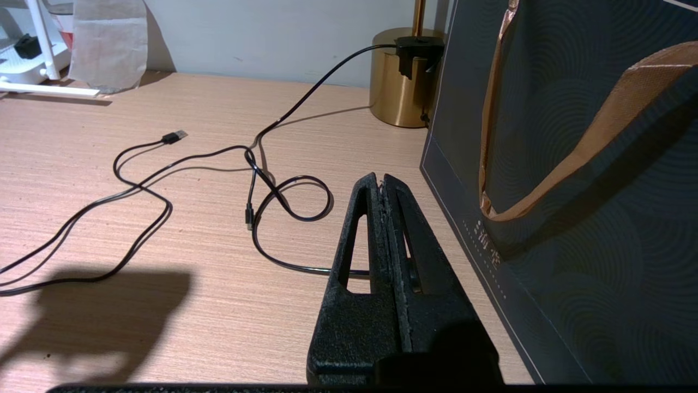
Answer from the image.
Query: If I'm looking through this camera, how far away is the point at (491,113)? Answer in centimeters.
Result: 24.3 centimeters
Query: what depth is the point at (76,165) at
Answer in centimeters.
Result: 44.4 centimeters
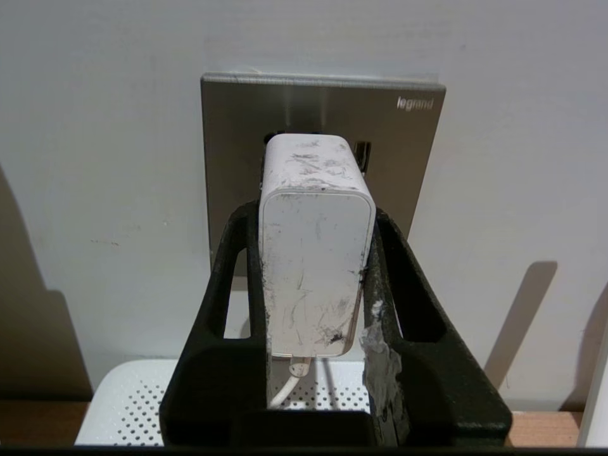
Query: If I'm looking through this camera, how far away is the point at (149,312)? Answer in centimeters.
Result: 21.5 centimeters
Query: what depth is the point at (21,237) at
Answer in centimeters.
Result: 18.4 centimeters
